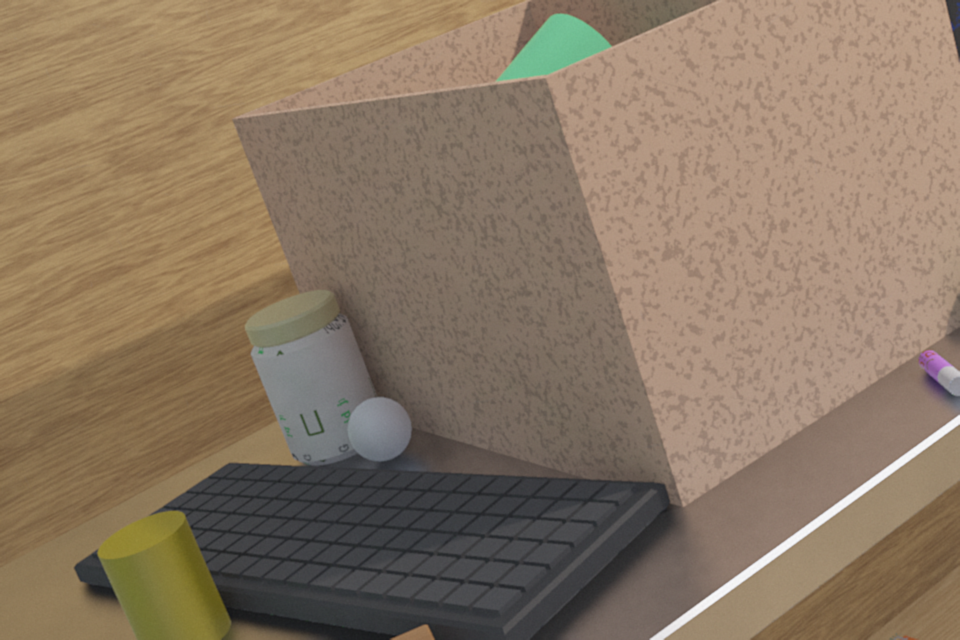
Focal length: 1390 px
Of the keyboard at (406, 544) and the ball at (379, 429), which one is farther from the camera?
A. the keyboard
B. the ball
B. the ball
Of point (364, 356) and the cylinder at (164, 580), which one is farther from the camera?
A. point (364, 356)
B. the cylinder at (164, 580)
A. point (364, 356)
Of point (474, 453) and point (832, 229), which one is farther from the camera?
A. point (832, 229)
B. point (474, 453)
B. point (474, 453)
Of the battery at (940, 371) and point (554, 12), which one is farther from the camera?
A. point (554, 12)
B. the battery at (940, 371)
A. point (554, 12)
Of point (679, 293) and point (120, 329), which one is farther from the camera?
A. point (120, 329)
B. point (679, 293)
A. point (120, 329)
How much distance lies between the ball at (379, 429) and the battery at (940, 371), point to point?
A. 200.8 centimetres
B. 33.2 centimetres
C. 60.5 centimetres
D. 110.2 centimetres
B. 33.2 centimetres
